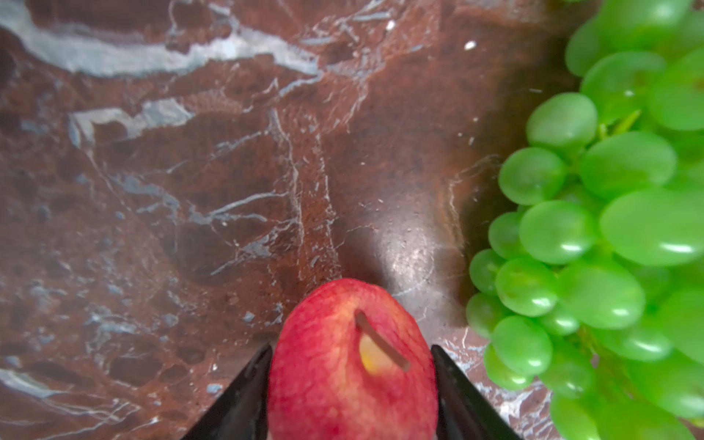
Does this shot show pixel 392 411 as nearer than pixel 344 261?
Yes

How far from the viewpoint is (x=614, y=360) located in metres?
0.08

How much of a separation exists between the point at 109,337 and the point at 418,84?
150mm

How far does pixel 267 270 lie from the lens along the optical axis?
0.330 ft

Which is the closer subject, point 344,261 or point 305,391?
point 305,391

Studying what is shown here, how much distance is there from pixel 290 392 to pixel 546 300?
83 mm

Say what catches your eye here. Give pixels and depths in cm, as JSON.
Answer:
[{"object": "marble table", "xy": [191, 171], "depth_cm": 8.7}, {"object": "apple", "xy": [352, 365], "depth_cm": 7.0}]

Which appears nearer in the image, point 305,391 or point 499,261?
point 305,391

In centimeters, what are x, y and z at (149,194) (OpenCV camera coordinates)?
(-7.0, -0.8, 8.6)

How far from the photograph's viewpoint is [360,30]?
8.3cm

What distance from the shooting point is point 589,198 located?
74mm

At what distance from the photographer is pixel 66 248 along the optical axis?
8.7 centimetres

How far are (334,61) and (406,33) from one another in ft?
0.09

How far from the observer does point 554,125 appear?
3.09 inches

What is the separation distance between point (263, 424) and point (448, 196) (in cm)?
10.3

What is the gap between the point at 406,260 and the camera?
0.11 metres

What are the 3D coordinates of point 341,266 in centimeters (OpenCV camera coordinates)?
(-0.4, 1.9, 10.5)

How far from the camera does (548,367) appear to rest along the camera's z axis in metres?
0.09
